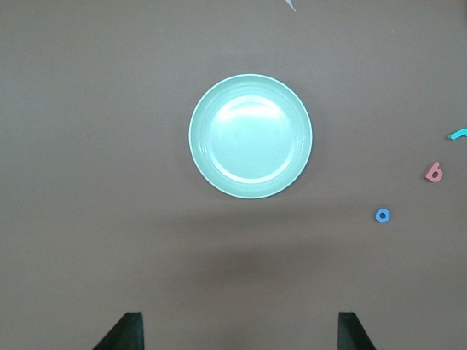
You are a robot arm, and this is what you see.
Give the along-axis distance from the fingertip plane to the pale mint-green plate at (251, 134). I'd say 0.390m.
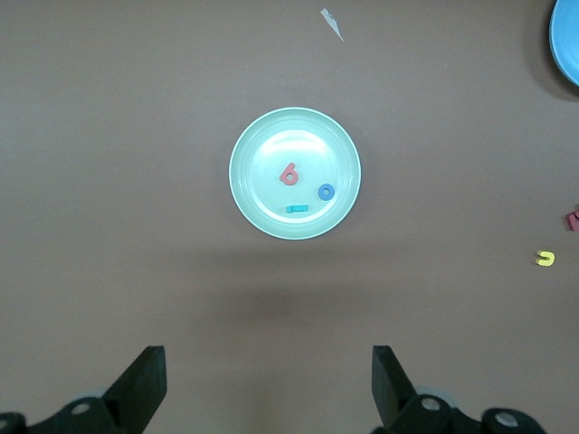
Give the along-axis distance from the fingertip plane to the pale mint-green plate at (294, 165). I'd say 0.389m.
